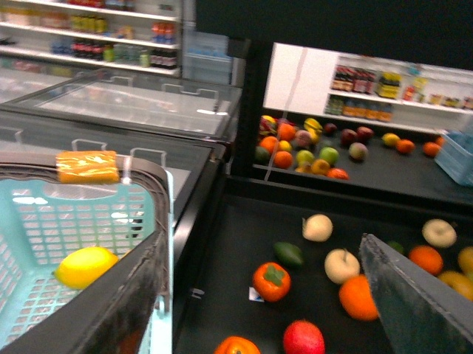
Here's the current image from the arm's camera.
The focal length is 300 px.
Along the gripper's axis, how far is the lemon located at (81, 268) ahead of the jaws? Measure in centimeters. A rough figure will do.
24cm

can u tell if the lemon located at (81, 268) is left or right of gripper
left

